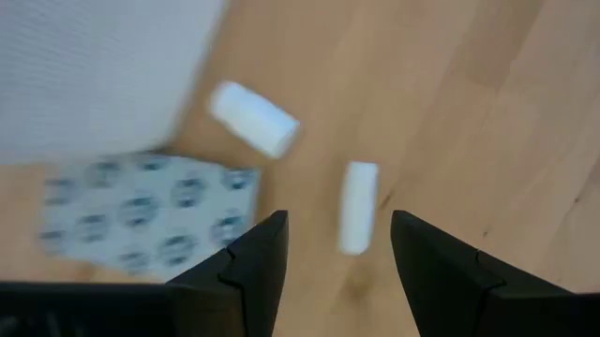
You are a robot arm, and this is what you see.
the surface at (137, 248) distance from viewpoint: 25.8 cm
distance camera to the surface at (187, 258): 25.2 cm
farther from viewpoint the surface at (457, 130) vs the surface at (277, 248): the surface at (457, 130)
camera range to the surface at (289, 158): 28.1 cm
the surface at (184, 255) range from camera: 25.3 cm
